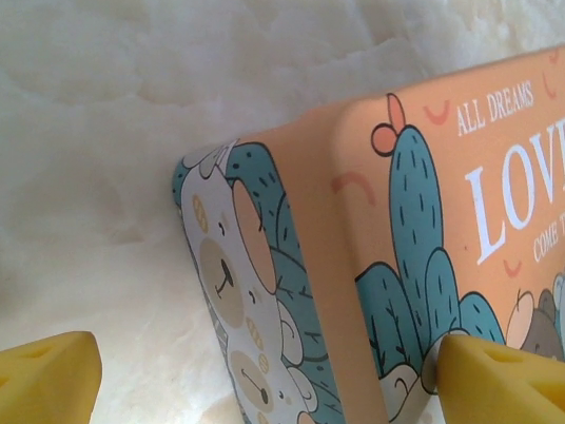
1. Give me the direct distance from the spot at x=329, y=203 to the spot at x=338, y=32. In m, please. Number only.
0.134
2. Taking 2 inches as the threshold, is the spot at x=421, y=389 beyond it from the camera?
Yes
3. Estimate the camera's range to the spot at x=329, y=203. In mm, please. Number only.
78
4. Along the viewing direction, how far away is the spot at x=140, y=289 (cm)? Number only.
12.6
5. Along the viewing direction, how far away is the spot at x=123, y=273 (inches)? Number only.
4.8
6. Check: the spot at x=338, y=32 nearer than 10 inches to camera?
Yes
